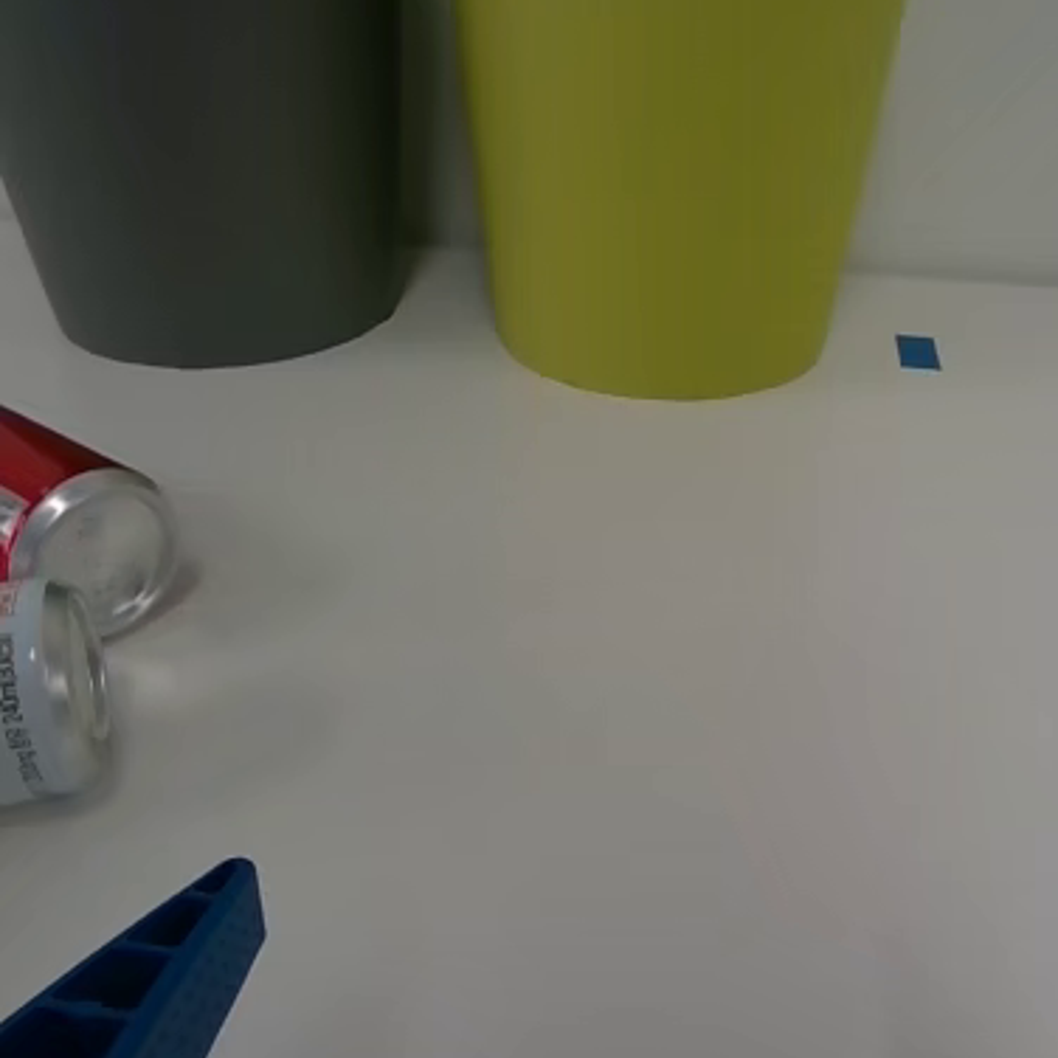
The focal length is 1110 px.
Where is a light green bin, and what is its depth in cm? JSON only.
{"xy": [687, 52], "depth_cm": 38.1}
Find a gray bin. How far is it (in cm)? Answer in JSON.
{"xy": [198, 37], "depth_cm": 39.0}
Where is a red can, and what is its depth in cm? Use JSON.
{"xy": [71, 516], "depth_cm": 29.8}
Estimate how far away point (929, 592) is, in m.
0.37
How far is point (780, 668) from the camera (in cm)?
33.1
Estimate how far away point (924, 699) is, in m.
0.32
